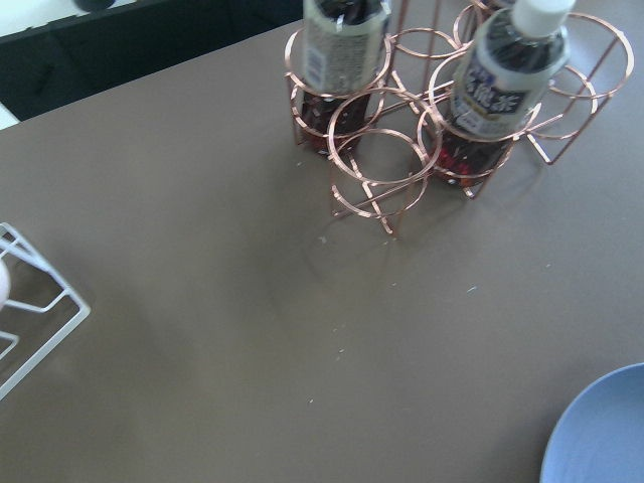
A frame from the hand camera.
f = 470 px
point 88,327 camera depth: 42.7cm
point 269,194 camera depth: 46.8cm
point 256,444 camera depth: 38.9cm
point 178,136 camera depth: 49.4cm
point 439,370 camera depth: 40.6cm
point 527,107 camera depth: 33.2cm
